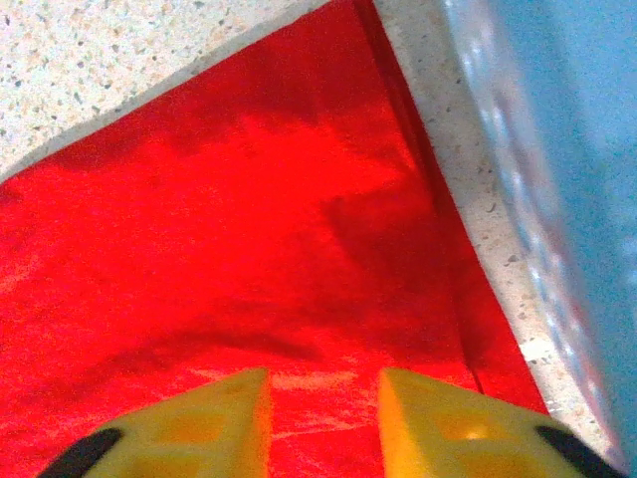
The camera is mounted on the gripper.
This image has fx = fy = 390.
Prompt: In three-dimensional space, how far apart are the spot at pixel [200, 218] and the spot at pixel [8, 237], in cm? Number only.
Response: 9.3

Prompt: Is the spot at pixel [49, 227] nearer the camera than the spot at pixel [115, 70], or is it the reverse?
Response: spot at pixel [115, 70]

Prompt: Which one is closer to the lens, the spot at pixel [8, 237] or the spot at pixel [243, 59], in this image?
Response: spot at pixel [243, 59]

